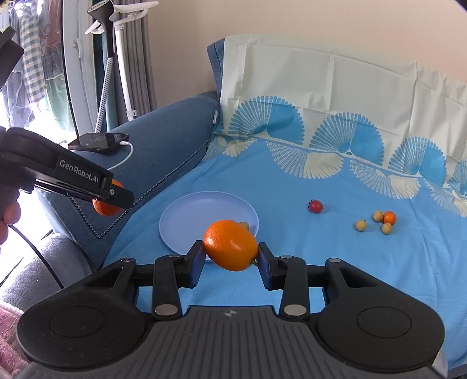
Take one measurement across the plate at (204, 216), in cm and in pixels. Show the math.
Actual size ≈ 18.9 cm
Opposite edges: (159, 231), (252, 207)
Size in pixels = sqrt((252 - 159)^2 + (231 - 207)^2) = 96 px
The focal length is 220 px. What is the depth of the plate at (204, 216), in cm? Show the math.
Distance from the camera = focal length * actual size / size in pixels = 220 * 18.9 / 96 = 43.3 cm
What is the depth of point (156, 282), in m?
0.07
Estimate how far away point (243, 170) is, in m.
0.58
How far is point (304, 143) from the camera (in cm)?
65.8
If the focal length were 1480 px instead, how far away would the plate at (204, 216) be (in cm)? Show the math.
Distance from the camera = focal length * actual size / size in pixels = 1480 * 18.9 / 96 = 291.4 cm
